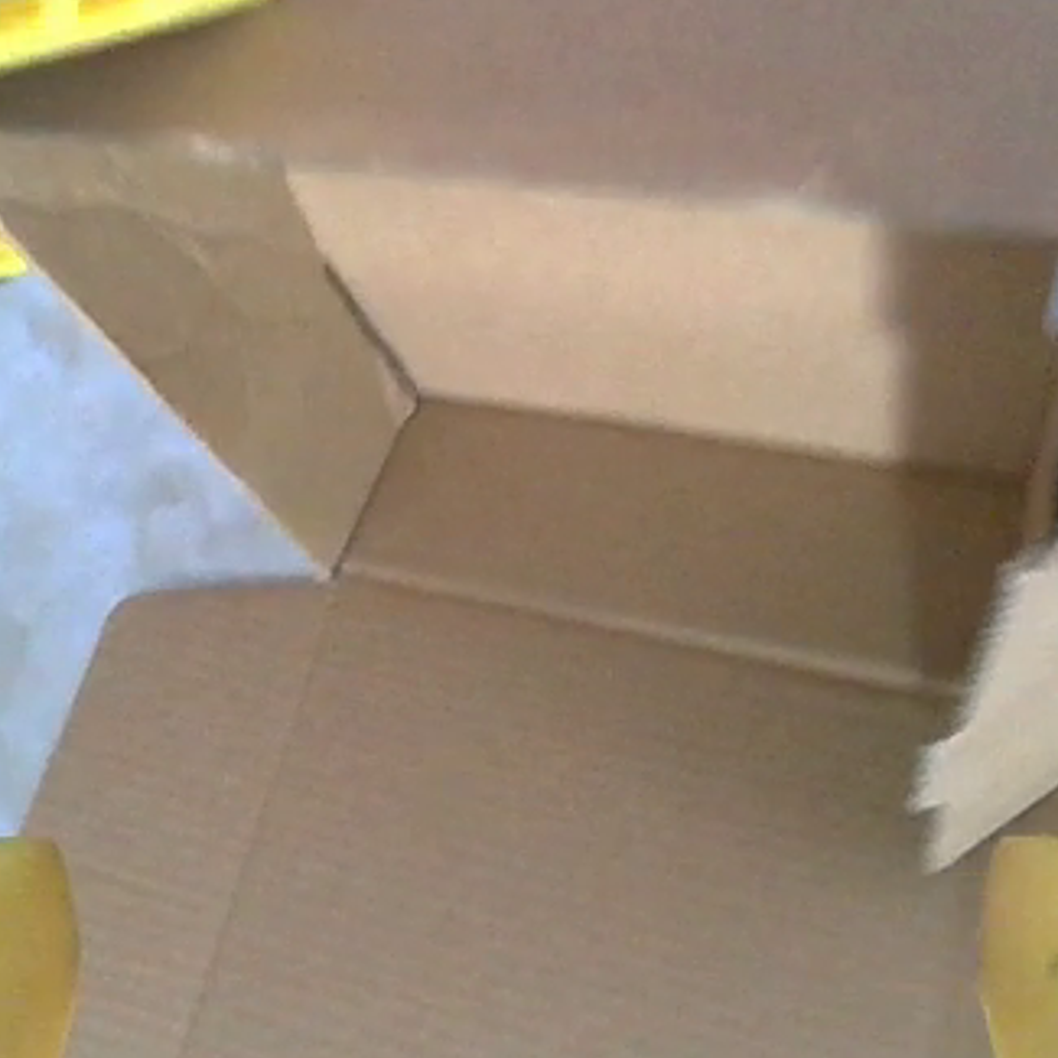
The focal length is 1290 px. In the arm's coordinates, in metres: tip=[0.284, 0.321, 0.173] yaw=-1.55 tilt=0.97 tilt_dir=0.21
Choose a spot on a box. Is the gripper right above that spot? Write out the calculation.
Box: pixel (776, 333)
Going straight down, the gripper lands at: (760, 1028)
Gap right in the picture ~ 0.019 m
Gap up in the picture ~ 0.118 m
Picture right, in the arm's axes = (cos(yaw), sin(yaw)) = (cos(-1.55), sin(-1.55)) = (0.021, -1.000)
Picture up, in the arm's axes = (-sin(yaw), cos(yaw)) = (1.000, 0.021)
Move = gap right * picture right + gap up * picture up = 0.019 * (0.021, -1.000) + 0.118 * (1.000, 0.021) = (0.118, -0.017) m
New position = tip + move = (0.284, 0.321) + (0.118, -0.017) = (0.402, 0.304) m
Distance to move = sqrt(0.118**2 + (-0.017)**2) = 0.119 m
Lined up (within 0.02 m)? 0.119 >= 0.02, so no
